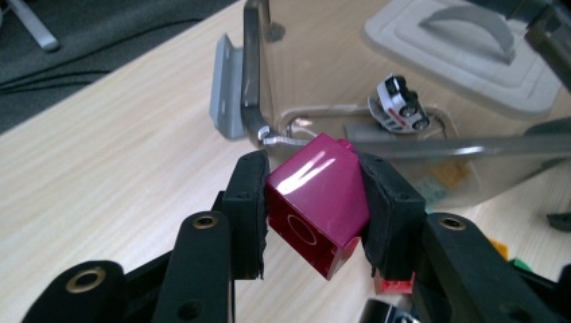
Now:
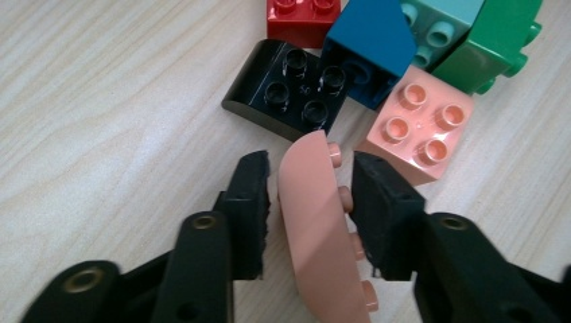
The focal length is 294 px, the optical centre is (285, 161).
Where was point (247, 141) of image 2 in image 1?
out of view
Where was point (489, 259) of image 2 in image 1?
on the gripper
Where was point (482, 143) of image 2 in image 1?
out of view
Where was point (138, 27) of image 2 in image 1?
[297, 279]
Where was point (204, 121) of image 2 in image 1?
out of view
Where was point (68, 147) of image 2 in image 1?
out of view
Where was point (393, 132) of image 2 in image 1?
out of view
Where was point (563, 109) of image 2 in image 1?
out of view
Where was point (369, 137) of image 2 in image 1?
out of view
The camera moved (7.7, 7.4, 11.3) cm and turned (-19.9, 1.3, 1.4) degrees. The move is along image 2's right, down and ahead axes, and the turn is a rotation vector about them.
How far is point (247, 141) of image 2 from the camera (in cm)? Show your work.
Same point in image 1: out of view, so can't triangulate
Depth by eye ≈ 13.1 cm
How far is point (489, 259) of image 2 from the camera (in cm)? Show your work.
Same point in image 1: it moves with the camera, so can't triangulate
Depth by eye ≈ 5.7 cm
